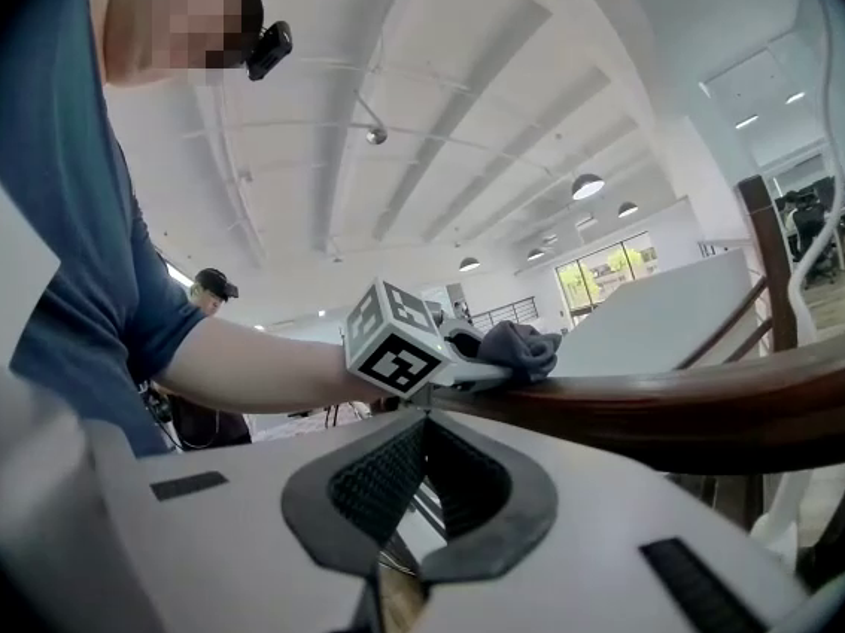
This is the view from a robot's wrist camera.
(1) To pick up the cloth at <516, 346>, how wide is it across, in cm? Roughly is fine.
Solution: 6 centimetres, roughly.
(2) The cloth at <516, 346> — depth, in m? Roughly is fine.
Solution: Its depth is about 0.25 metres.
